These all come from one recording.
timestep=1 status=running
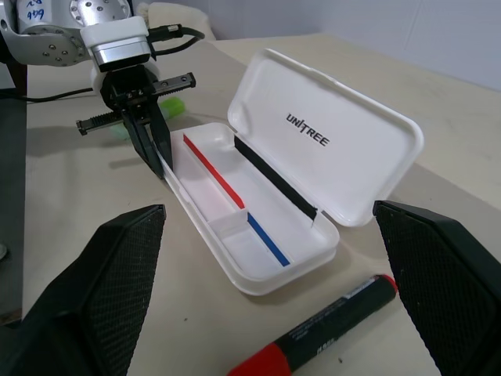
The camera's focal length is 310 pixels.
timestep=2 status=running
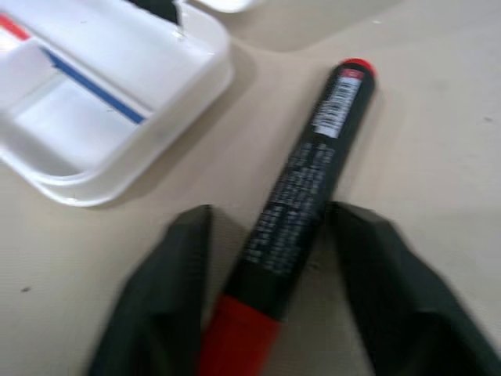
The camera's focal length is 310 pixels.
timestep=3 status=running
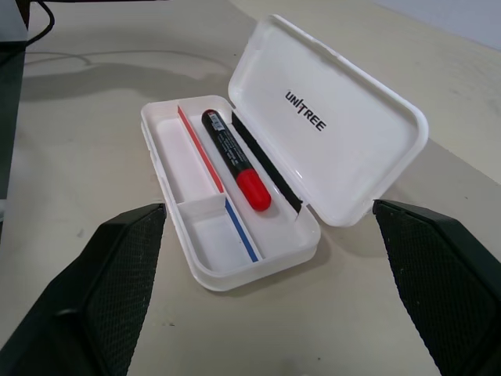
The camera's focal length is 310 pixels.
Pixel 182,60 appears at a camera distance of 41.7 cm.
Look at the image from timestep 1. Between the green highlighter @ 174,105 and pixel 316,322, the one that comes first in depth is pixel 316,322.
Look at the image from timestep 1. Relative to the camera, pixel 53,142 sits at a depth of 33.9 cm.
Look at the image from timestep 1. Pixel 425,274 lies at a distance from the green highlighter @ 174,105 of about 37.6 cm.
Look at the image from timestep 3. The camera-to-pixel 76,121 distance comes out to 30.0 cm.
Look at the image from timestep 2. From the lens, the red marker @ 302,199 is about 9.4 cm away.
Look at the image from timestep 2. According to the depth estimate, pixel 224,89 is 12.7 cm from the camera.
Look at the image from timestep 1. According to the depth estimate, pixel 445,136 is 40.1 cm from the camera.
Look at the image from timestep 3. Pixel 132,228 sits 7.6 cm from the camera.
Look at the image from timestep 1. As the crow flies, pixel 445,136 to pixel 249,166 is 28.2 cm.
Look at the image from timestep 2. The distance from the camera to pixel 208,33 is 12.7 cm.
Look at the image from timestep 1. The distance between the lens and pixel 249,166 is 30.4 cm.
